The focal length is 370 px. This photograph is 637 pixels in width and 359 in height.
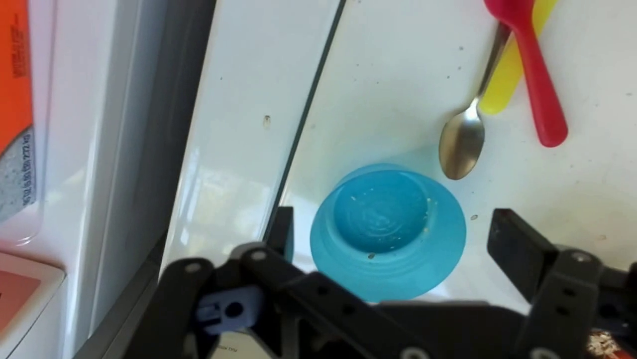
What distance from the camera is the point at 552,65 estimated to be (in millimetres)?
276

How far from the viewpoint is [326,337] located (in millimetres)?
81

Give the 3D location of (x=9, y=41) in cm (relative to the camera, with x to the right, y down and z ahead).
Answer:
(-21.4, -9.6, 25.1)

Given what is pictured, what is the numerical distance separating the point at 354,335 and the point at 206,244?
0.948 ft

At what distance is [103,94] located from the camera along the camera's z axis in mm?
285

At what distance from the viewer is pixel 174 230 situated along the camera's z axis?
334 millimetres

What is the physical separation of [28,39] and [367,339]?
323 millimetres

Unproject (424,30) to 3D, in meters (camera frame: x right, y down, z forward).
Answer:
(0.075, -0.109, 0.265)

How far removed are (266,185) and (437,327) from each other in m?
0.242

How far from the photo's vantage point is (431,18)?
0.262 meters

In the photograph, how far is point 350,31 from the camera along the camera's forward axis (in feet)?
0.869

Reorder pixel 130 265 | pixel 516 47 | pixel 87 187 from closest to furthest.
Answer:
pixel 516 47 → pixel 87 187 → pixel 130 265

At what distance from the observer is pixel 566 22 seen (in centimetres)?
26.6

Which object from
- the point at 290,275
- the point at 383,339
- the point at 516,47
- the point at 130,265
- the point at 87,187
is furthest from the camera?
the point at 130,265

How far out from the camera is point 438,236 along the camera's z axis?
12.30 inches

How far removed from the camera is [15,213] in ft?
1.003

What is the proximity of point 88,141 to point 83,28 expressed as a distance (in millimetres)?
87

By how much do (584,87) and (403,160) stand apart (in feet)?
0.481

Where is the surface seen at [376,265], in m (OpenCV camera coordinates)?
(0.051, 0.077, 0.335)

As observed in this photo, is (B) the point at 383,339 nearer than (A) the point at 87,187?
Yes

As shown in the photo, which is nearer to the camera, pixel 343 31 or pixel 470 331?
pixel 470 331

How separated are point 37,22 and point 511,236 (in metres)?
0.330

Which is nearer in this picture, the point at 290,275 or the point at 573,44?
the point at 290,275
